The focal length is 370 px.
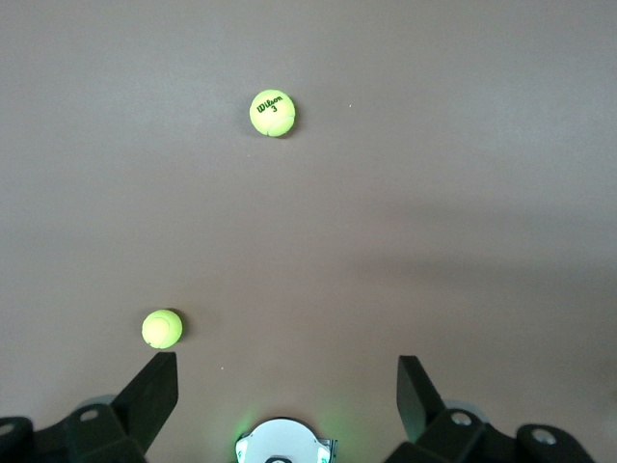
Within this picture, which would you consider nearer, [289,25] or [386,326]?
[289,25]

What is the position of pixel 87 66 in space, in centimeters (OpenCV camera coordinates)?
(-36.7, -27.8, 60.6)

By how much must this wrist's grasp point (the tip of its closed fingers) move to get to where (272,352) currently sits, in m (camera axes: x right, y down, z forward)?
(-0.065, 0.161, 0.550)

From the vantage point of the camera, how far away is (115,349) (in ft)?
2.38

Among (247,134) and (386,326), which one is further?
(386,326)

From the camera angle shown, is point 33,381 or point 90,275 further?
point 33,381

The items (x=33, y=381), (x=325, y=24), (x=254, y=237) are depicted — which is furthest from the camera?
(x=33, y=381)

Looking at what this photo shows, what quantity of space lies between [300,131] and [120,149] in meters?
0.31

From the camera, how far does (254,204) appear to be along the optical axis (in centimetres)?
65.1

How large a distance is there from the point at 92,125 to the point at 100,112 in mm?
28

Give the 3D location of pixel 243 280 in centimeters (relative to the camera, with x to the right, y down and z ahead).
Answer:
(-12.4, 8.1, 68.3)

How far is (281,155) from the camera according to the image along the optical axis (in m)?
0.63

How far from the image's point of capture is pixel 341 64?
59.4 cm

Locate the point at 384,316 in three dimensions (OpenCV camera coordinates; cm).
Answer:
(13.4, 15.0, 69.0)

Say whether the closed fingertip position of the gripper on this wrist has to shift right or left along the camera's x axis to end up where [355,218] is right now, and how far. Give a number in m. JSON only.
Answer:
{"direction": "right", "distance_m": 0.086}

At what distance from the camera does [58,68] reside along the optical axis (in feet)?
2.00

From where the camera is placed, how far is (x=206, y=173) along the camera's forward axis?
0.64 meters

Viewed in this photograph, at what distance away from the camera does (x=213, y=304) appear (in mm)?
696

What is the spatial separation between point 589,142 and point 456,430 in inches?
27.11

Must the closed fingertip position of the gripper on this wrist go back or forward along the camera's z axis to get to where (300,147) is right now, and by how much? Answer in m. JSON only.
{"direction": "forward", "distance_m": 0.462}

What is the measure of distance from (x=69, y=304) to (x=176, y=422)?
0.32 m

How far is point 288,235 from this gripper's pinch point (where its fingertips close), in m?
0.50

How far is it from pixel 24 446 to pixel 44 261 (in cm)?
72.4

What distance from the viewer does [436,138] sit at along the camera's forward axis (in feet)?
2.02

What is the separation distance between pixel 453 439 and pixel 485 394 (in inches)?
29.05

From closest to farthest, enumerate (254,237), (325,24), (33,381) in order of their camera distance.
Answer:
(325,24) < (254,237) < (33,381)

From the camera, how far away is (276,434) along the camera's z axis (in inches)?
27.96
